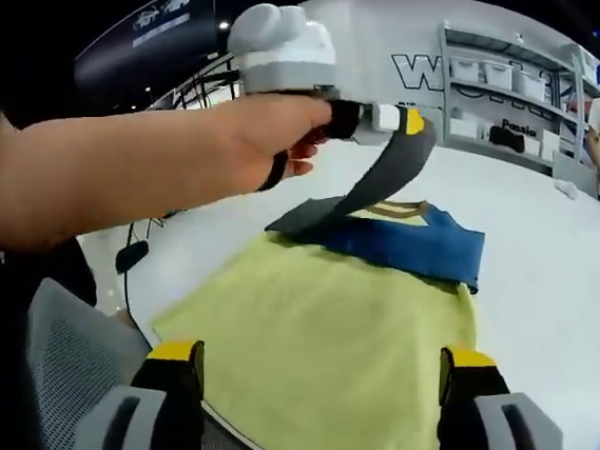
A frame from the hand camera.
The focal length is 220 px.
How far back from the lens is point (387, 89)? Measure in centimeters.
about 213.1 centimeters
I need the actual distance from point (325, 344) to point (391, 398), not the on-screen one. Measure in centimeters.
about 8.4 centimeters
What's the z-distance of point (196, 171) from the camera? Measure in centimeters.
about 11.3 centimeters
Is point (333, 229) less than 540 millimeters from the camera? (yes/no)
yes
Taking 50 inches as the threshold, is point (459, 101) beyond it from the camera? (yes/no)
yes
